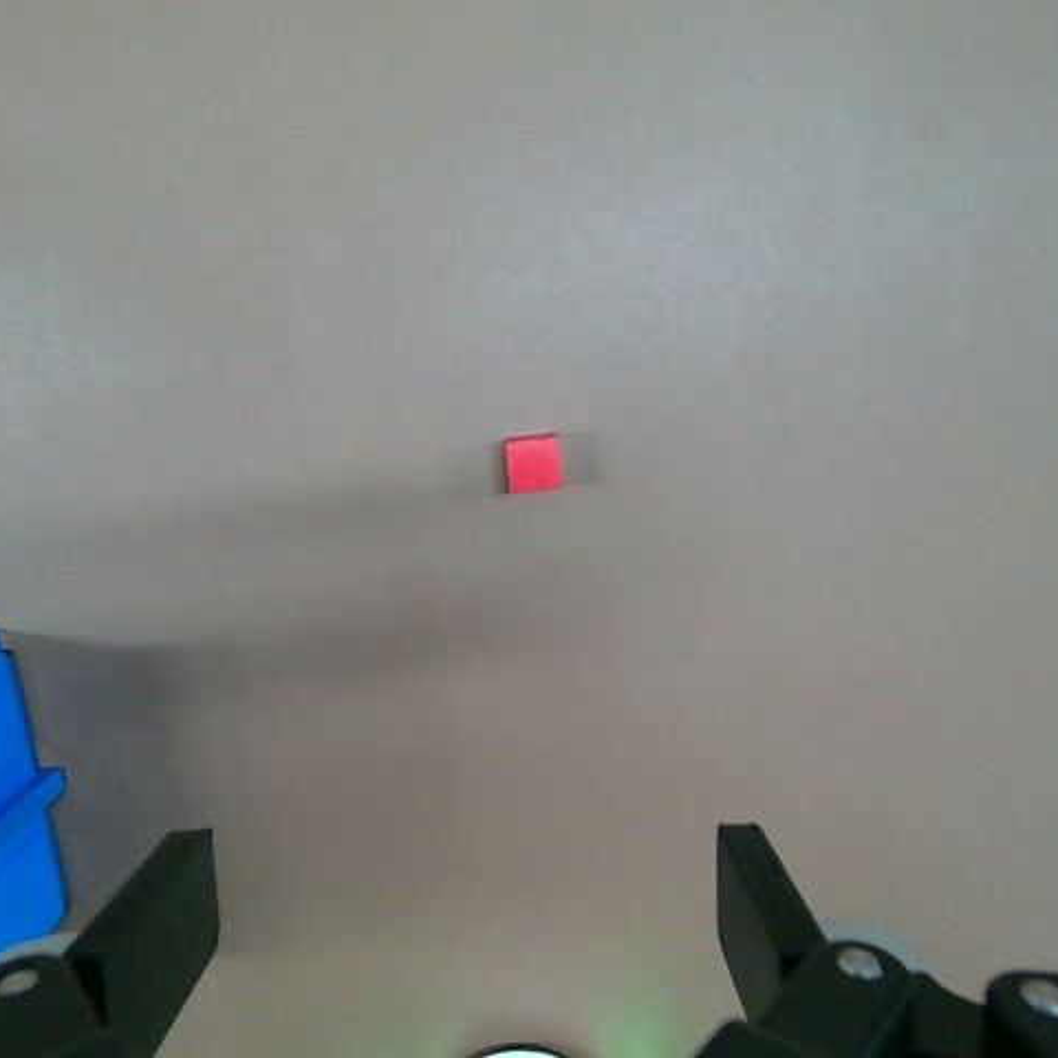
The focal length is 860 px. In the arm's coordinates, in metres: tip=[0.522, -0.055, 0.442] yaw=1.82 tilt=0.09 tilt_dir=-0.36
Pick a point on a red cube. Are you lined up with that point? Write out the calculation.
Red cube: at (532, 463)
Where the gripper would land: (534, 497)
Gap right in the image: about 0.000 m
Gap up in the image: about 0.027 m
Image right, in the arm's axes = (cos(yaw), sin(yaw)) = (cos(1.82), sin(1.82)) = (-0.247, 0.969)
Image up, in the arm's axes = (-sin(yaw), cos(yaw)) = (-0.969, -0.247)
Move = gap right * image right + gap up * image up = 0.000 * (-0.247, 0.969) + 0.027 * (-0.969, -0.247) = (-0.026, -0.007) m
New position = tip + move = (0.522, -0.055) + (-0.026, -0.007) = (0.496, -0.062) m
Length of the move = sqrt((-0.026)^2 + (-0.007)^2) = 0.027 m
Lined up (within 0.02 m)? 0.027 >= 0.02, so no
